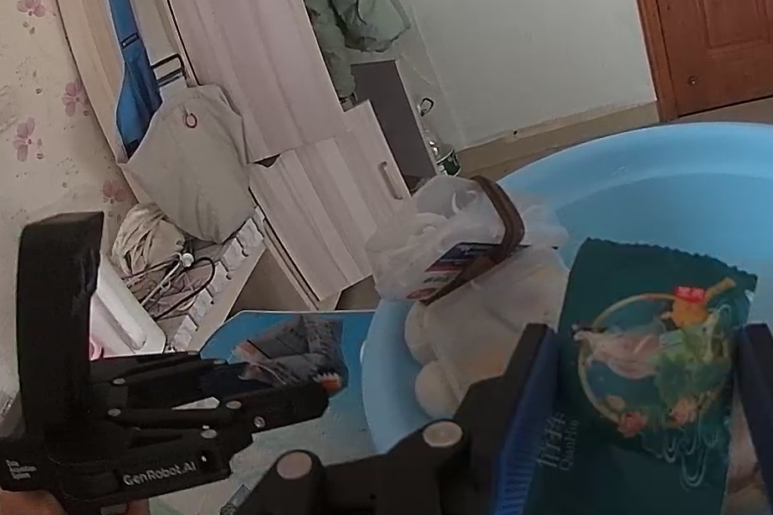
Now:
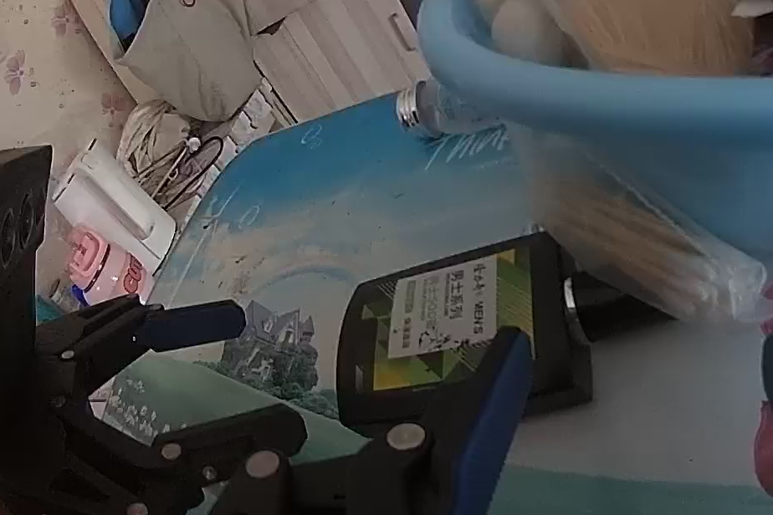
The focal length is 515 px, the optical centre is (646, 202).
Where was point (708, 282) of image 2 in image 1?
out of view
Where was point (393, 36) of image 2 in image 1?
[383, 184]
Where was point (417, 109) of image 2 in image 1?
hidden
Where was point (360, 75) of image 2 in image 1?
[351, 217]
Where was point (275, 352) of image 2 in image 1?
out of view
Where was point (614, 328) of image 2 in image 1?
out of view
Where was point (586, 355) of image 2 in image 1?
out of view
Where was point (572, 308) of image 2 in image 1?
out of view
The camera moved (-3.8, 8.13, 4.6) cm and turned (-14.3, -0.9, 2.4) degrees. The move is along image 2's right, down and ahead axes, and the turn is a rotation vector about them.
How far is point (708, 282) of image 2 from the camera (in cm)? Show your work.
Match in image 1: out of view, so can't triangulate
Depth ≈ 12.5 cm
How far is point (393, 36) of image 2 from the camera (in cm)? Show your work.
Match in image 1: (383, 184)
Lens distortion: too large to triangulate
Depth ≈ 97.7 cm
